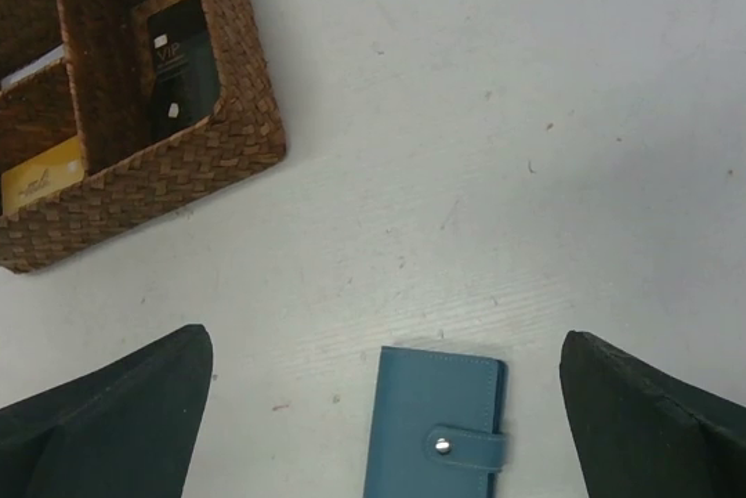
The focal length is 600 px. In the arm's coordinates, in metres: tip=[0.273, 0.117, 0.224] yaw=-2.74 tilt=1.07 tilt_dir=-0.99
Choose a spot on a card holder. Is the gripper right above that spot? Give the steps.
Card holder: pixel (437, 439)
Where the gripper would land: (501, 357)
Error right in the image ≈ -0.036 m
Error up in the image ≈ -0.046 m
Image right, in the arm's axes = (cos(yaw), sin(yaw)) = (cos(-2.74), sin(-2.74)) = (-0.920, -0.391)
Image up, in the arm's axes = (-sin(yaw), cos(yaw)) = (0.391, -0.920)
Move = error right × image right + error up × image up = -0.036 × (-0.920, -0.391) + (-0.046) × (0.391, -0.920) = (0.015, 0.056) m
New position = tip + move = (0.273, 0.117) + (0.015, 0.056) = (0.288, 0.173) m
Distance to move = √(0.015² + 0.056²) = 0.058 m
Lined up (within 0.02 m)? 0.058 ≥ 0.02, so no
